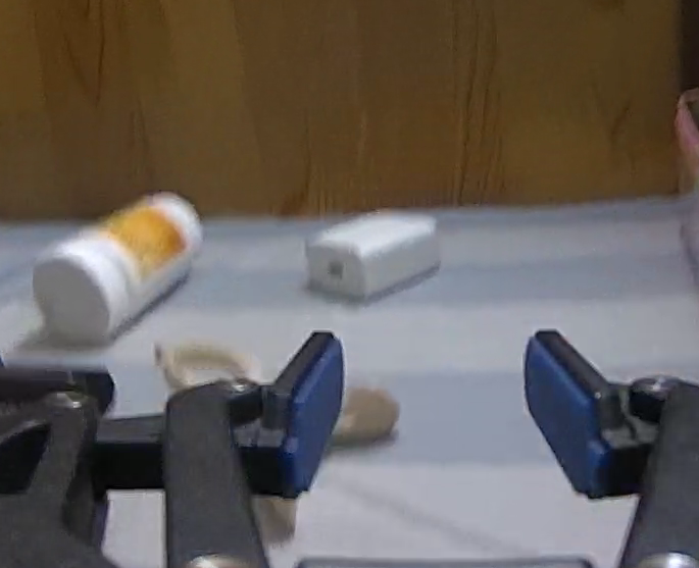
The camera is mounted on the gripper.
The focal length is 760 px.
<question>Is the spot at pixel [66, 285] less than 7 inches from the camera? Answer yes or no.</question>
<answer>No.</answer>
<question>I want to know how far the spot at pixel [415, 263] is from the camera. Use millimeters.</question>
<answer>~383 millimeters.</answer>
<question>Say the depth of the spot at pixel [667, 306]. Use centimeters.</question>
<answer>~30.7 centimeters.</answer>
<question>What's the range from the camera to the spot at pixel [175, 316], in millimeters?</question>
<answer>~388 millimeters.</answer>
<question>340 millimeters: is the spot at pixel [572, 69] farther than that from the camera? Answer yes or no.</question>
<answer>Yes.</answer>
